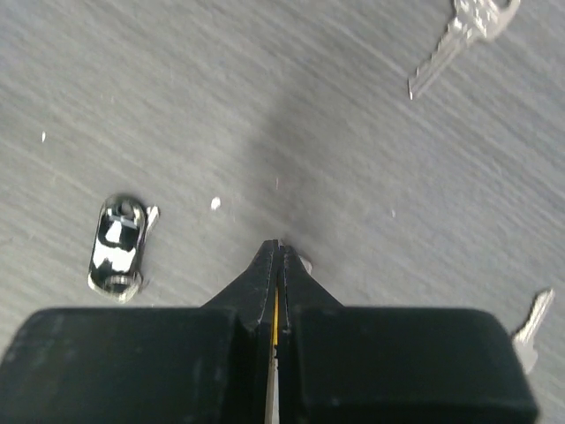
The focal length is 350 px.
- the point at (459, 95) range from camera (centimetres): 14
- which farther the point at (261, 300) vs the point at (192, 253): point at (192, 253)
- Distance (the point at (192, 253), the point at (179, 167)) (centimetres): 4
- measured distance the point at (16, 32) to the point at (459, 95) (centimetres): 18
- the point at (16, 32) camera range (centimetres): 14
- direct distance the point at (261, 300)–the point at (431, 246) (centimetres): 11
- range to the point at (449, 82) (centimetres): 14
